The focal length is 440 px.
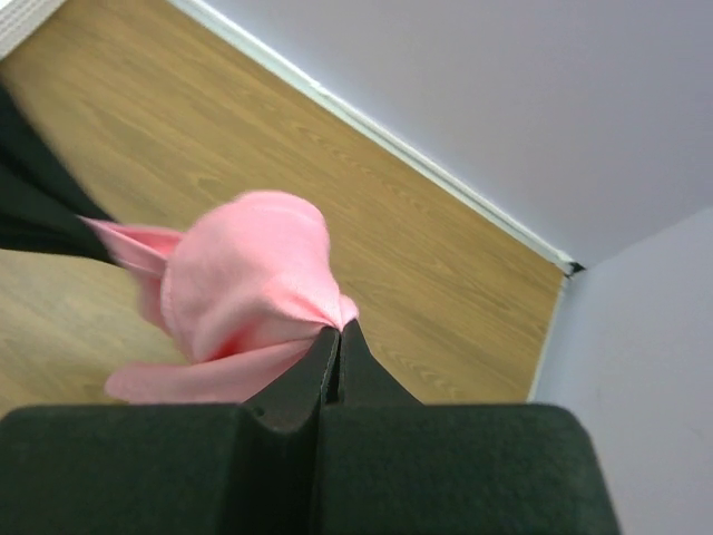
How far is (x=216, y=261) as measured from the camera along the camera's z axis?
7.00 inches

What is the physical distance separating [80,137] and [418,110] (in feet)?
1.550

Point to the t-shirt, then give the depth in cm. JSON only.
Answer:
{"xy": [245, 279], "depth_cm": 16.6}

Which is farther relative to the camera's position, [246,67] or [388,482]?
[246,67]

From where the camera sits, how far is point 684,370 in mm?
479

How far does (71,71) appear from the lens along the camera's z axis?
1.915 feet

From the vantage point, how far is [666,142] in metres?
0.544

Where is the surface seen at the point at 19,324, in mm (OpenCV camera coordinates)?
(-355, 57, 455)

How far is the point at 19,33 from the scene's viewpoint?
0.554m

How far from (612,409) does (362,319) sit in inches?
13.12

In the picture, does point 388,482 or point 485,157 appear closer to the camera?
point 388,482

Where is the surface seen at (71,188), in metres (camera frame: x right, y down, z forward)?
(-0.134, -0.038, 0.203)

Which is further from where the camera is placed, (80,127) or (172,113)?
(172,113)

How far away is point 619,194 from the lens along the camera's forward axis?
2.070 ft

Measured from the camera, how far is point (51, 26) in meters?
0.599

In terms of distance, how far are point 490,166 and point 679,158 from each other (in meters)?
0.248

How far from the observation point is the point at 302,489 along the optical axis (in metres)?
0.056

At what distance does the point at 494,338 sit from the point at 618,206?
27.0cm
